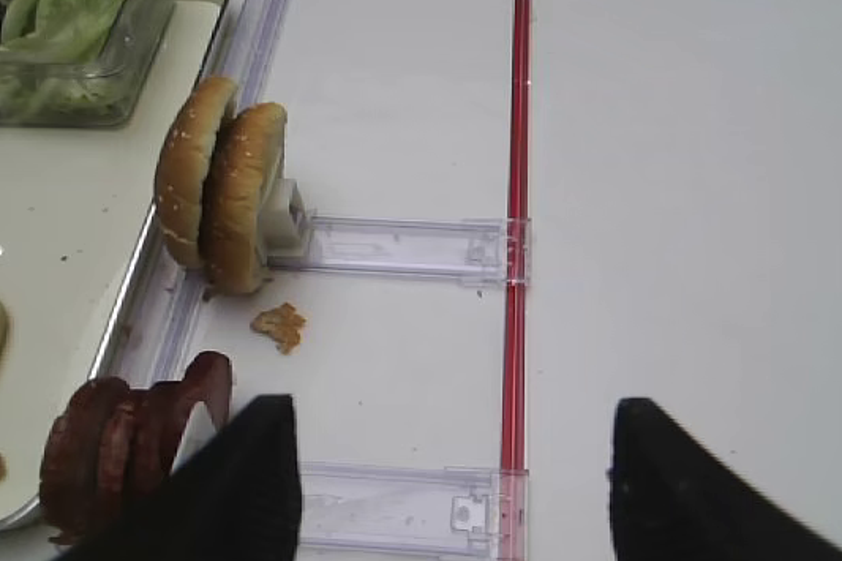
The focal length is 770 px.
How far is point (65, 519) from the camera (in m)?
0.272
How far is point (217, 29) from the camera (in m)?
0.469
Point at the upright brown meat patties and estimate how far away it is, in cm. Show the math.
Position in the image: (125, 435)
Endpoints: (40, 493), (229, 361)
Apparent span = sqrt((229 - 40)^2 + (493 - 361)^2) = 231 px
Physical span ≈ 8.4 cm
Distance = focal length * physical span / apparent span = 770 * 8.4 / 231 = 28.0 cm
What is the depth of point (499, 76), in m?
0.478
